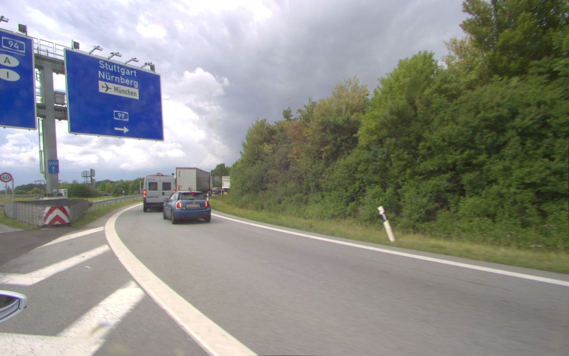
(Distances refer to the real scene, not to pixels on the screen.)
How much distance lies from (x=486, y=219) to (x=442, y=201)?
2.27m

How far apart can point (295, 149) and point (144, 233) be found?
539 inches

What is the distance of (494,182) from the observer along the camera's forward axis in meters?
10.3

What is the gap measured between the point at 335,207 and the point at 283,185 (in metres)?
6.96

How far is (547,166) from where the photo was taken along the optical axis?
8.29 metres

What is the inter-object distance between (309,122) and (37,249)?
16.7 metres

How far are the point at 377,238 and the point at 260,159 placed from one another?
2258 centimetres

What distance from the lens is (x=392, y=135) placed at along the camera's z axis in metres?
13.3

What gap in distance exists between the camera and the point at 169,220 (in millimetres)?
14085

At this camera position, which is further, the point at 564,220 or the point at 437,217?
the point at 437,217

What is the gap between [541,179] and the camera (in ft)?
27.0

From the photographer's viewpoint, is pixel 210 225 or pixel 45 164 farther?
pixel 45 164

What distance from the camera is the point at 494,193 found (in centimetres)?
915

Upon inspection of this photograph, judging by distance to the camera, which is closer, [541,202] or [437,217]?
[541,202]

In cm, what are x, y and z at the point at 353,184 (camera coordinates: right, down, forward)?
(358, 3, 1520)

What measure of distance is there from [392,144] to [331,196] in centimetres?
511

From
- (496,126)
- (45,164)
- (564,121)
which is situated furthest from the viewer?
(45,164)

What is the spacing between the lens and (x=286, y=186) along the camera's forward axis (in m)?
21.2

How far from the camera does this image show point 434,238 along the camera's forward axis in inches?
346

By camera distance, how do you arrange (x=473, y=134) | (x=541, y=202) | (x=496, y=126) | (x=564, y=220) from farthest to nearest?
(x=473, y=134) > (x=496, y=126) > (x=541, y=202) > (x=564, y=220)

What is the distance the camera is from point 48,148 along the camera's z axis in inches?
766

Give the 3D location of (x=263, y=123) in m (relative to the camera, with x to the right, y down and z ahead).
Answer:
(-2.32, -6.39, 32.23)

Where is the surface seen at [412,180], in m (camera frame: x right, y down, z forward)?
(5.32, -0.13, 12.07)
